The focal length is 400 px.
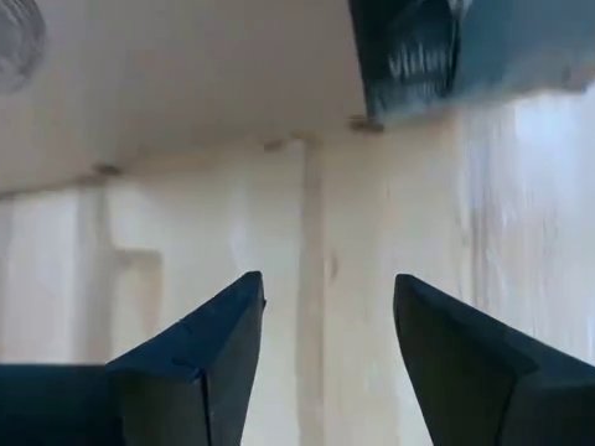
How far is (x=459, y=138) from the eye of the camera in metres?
0.260

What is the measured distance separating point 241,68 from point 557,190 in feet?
0.723

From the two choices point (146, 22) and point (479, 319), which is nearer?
point (479, 319)

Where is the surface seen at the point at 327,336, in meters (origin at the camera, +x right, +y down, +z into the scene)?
(0.017, 0.064, 0.225)

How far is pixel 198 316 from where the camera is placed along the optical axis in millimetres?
78

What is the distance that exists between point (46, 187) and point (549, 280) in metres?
0.300

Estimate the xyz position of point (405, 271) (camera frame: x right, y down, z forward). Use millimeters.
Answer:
(64, 29, 240)

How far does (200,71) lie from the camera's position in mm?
222

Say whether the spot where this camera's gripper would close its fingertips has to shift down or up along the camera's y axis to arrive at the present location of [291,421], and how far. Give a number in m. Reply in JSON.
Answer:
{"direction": "down", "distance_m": 0.087}

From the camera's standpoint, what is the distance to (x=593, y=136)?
0.931ft

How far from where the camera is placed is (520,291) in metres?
0.254

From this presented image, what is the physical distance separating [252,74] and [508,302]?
208mm

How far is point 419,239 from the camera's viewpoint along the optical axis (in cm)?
24.5

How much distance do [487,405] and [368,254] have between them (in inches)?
6.82

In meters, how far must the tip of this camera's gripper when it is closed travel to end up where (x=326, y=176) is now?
0.136

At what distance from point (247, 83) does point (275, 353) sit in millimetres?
152

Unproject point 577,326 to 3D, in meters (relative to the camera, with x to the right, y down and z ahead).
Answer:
(0.179, 0.066, 0.258)

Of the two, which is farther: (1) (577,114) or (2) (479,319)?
(1) (577,114)

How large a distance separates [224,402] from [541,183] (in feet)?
0.889

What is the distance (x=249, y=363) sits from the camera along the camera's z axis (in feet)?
0.279

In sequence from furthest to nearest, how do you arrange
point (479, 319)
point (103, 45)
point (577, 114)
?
point (577, 114)
point (103, 45)
point (479, 319)

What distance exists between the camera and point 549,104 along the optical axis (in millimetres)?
280

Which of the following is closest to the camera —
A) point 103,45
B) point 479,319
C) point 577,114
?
point 479,319

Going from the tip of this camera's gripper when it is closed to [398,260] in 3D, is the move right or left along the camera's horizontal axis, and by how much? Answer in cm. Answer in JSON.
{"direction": "right", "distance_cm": 5.3}

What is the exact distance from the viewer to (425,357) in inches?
3.39

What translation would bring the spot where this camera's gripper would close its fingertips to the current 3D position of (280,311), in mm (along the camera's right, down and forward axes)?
(-17, 29, 111)

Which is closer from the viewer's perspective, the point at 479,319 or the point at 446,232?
the point at 479,319
